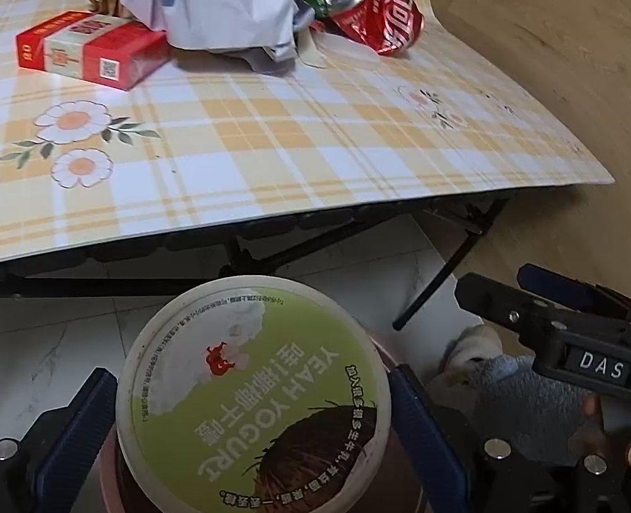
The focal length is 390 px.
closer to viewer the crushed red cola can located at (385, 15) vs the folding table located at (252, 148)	the folding table
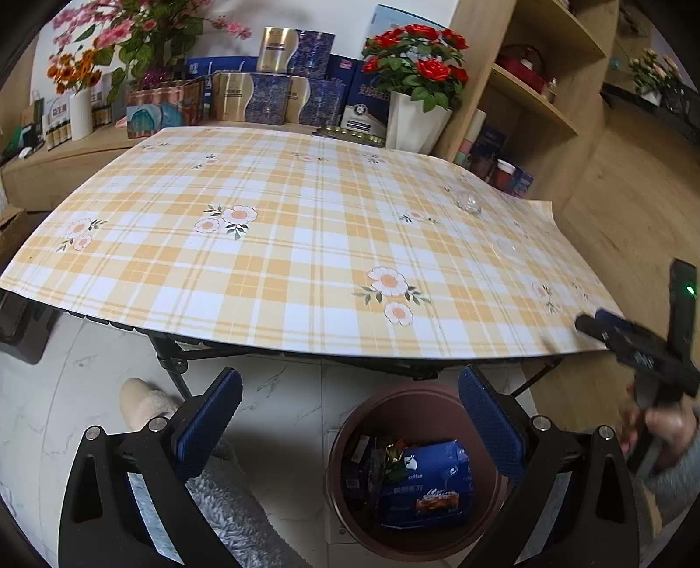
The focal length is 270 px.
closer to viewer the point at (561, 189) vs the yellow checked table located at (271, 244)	the yellow checked table located at (271, 244)
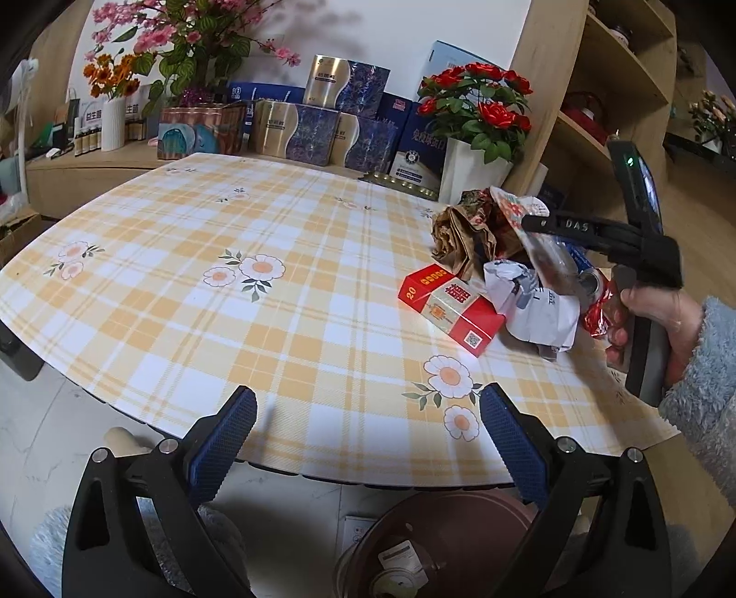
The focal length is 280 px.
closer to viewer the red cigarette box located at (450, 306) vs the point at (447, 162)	the red cigarette box located at (450, 306)
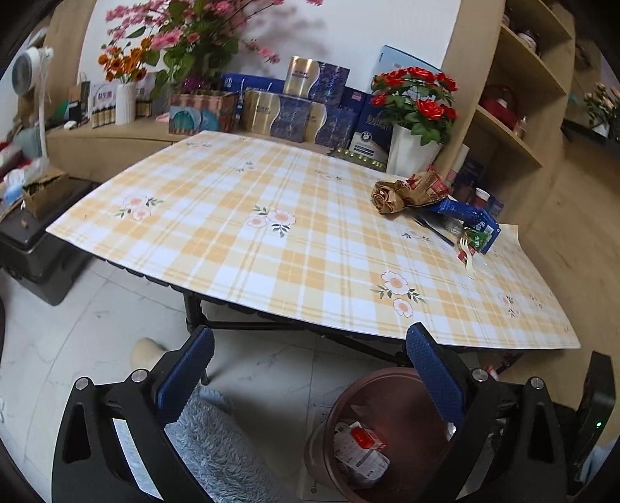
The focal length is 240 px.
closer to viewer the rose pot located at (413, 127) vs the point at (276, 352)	the rose pot located at (413, 127)
